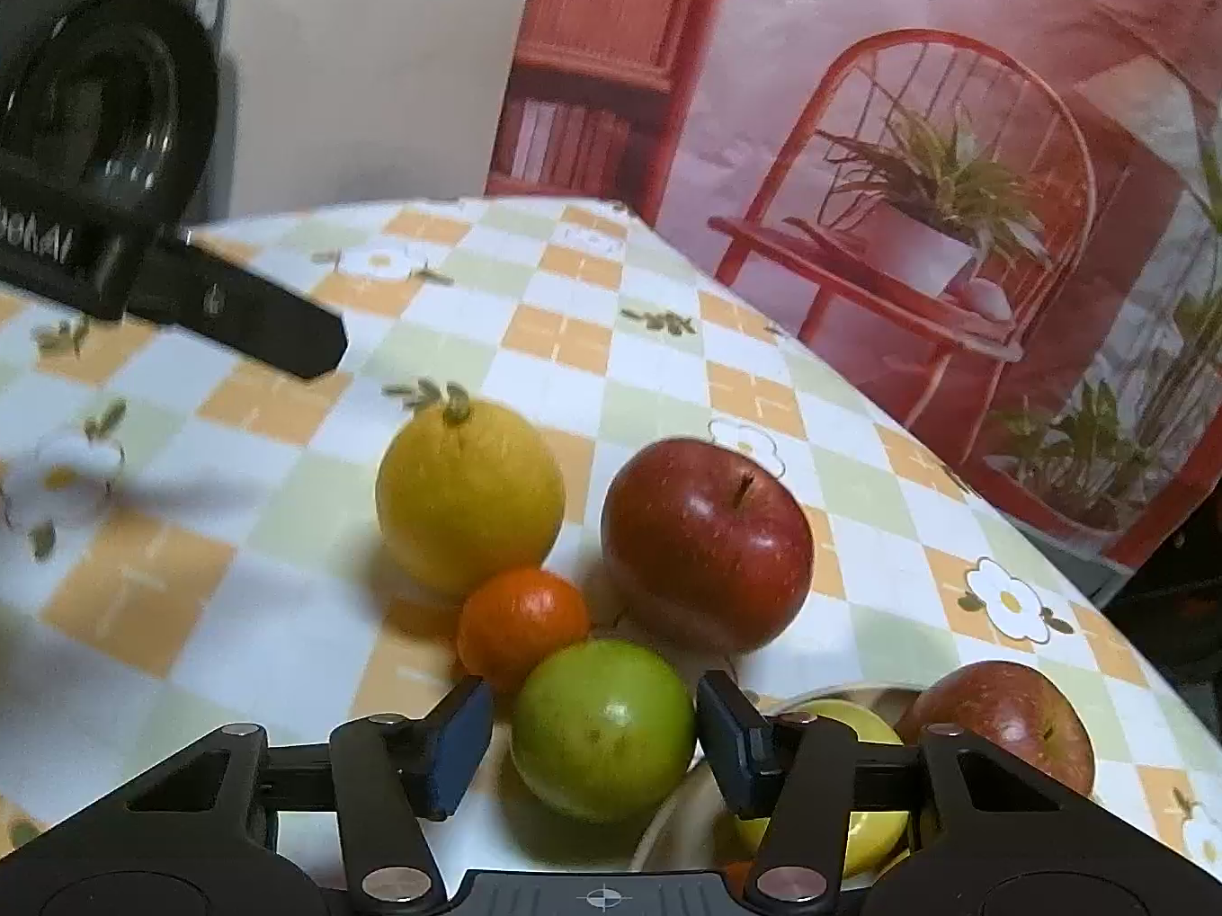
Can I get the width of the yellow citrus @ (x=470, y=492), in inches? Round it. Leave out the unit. 2
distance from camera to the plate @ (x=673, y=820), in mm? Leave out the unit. 146
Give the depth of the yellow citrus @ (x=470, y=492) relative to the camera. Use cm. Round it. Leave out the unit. 17
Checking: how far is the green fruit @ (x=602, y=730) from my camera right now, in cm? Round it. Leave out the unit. 14
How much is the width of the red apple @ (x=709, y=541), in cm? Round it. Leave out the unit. 7
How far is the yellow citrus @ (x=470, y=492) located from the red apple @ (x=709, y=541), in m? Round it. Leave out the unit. 0.07
